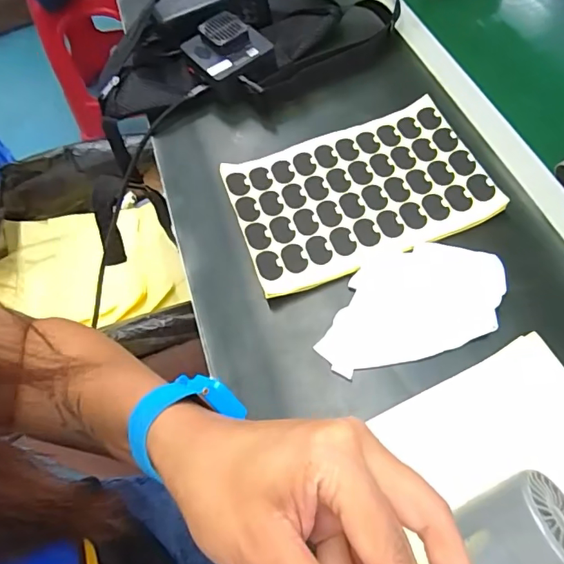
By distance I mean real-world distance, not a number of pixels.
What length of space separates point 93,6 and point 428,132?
46.64 inches

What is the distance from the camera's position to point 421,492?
0.186 meters

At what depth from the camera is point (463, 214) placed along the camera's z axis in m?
0.395

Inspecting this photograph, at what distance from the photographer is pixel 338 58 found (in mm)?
506

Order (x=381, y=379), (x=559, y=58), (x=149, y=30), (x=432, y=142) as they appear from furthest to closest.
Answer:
(x=559, y=58), (x=149, y=30), (x=432, y=142), (x=381, y=379)

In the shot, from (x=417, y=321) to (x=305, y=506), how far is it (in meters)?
0.212

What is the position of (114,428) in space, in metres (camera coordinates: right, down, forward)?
(-0.086, 0.076, 0.266)

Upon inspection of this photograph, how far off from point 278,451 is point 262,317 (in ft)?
0.699

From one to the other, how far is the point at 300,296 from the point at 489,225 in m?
0.172

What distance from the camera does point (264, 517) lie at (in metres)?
0.178

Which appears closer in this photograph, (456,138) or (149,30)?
(456,138)

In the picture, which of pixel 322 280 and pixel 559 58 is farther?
pixel 559 58

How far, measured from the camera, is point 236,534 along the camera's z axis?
18.0 cm

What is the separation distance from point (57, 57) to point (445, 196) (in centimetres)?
139.5

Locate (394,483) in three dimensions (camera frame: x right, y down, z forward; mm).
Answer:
(45, 79, 187)

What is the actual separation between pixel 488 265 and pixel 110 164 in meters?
0.691

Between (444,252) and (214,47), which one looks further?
(214,47)

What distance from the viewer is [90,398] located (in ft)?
0.917

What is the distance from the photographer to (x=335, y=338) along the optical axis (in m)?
0.370

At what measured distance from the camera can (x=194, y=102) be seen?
52.9 cm

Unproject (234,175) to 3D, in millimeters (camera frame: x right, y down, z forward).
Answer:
(-43, -101, 458)

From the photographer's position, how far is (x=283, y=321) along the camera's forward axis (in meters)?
0.392

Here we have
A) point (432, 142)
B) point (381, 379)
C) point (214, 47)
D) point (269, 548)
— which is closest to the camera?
point (269, 548)
